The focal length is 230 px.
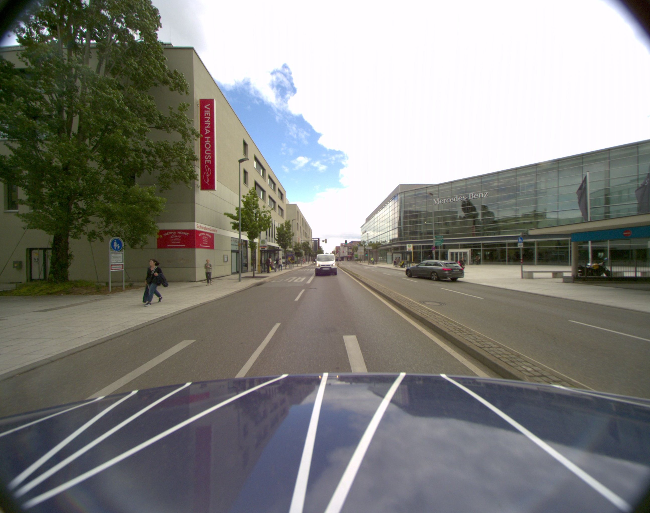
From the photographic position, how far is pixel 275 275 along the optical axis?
810 inches

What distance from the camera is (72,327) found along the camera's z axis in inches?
234

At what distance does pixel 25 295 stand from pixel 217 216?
10160mm

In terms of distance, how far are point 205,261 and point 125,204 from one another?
238 inches

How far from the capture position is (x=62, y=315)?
287 inches

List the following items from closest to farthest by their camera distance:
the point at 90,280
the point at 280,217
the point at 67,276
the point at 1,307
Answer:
1. the point at 1,307
2. the point at 67,276
3. the point at 90,280
4. the point at 280,217

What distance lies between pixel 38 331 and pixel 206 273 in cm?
802

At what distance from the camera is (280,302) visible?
29.3 ft

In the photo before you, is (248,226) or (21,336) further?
(248,226)

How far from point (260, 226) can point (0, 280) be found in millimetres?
16418

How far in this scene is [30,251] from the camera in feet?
48.0

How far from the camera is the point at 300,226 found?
68.2 m

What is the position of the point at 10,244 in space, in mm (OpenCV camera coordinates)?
(-20018, -942, 14486)

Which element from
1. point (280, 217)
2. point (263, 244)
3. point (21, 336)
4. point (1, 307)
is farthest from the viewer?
point (280, 217)

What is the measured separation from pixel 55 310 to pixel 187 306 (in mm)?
4206

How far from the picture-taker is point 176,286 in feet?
44.0

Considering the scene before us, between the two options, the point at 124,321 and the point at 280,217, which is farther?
the point at 280,217

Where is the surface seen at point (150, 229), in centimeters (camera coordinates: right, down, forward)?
(-836, -140, 1082)

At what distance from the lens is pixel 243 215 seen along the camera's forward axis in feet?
54.9

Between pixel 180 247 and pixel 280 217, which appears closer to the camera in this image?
pixel 180 247

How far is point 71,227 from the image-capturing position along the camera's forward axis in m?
9.74

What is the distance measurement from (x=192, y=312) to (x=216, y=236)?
11.3 metres

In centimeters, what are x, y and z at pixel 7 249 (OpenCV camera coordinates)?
(-2028, -64, 1450)
